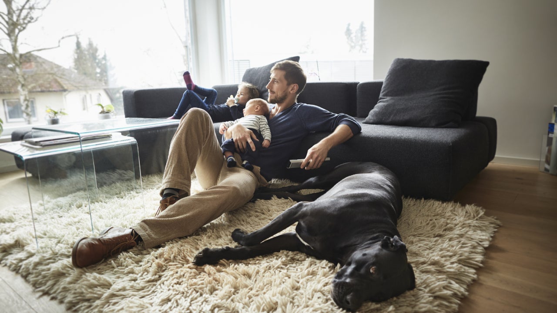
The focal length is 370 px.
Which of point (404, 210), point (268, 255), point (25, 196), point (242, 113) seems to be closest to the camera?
point (268, 255)

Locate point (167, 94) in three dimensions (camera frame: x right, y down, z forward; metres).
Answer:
(-1.01, -0.56, 3.35)

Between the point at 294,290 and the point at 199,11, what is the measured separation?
4.38 m

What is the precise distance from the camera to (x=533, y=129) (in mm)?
3010

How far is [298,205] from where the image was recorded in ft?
4.80

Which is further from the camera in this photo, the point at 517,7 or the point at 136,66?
the point at 136,66

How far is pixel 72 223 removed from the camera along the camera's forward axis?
1852mm

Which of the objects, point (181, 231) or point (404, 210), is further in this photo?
point (404, 210)

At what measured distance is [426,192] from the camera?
6.70 ft

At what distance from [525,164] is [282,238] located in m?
2.58

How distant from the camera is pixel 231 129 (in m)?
2.12

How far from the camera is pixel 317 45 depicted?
4266mm

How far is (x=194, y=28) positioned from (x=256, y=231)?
159 inches

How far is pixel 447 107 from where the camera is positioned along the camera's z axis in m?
2.38

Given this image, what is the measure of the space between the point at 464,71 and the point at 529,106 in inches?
38.0

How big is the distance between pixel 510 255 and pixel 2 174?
125 inches

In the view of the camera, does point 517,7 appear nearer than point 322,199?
No

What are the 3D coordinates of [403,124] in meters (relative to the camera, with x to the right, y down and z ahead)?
(0.84, -0.22, 2.47)

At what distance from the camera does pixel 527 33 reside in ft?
9.59

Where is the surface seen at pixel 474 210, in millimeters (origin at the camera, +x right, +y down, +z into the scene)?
(1034, 283, 1938)

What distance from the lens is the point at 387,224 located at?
52.7 inches

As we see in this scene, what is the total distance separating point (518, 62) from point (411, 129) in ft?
4.76

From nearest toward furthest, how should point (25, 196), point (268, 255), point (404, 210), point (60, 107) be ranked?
point (268, 255) < point (404, 210) < point (25, 196) < point (60, 107)
